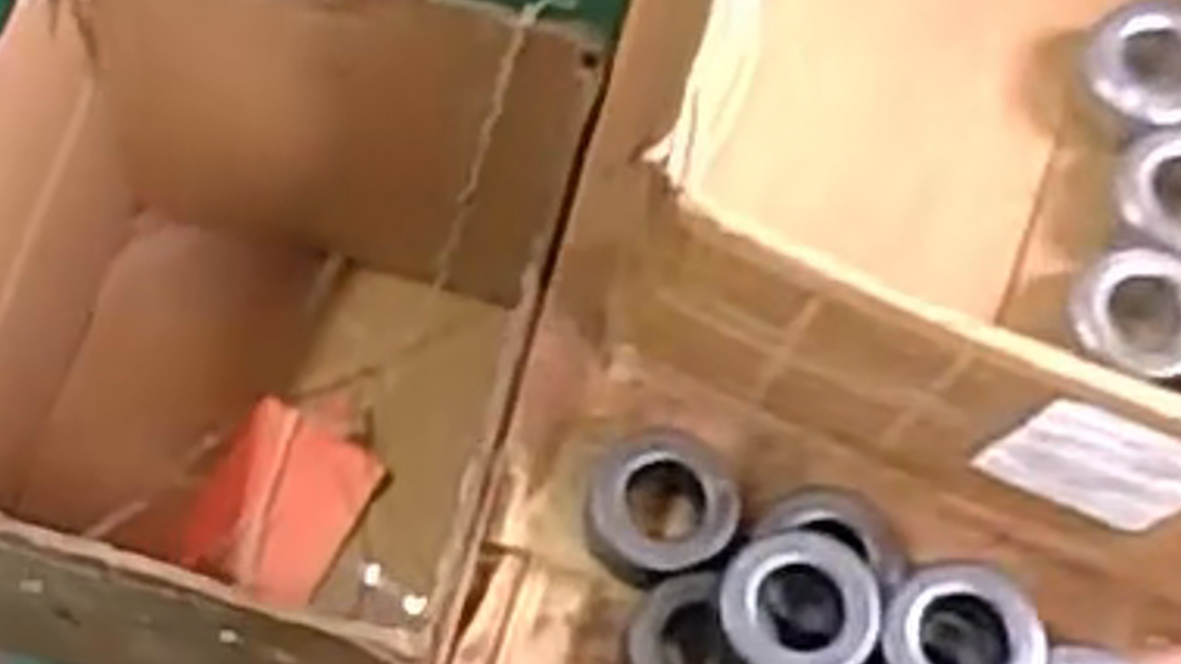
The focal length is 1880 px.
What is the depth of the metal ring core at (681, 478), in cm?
79.3
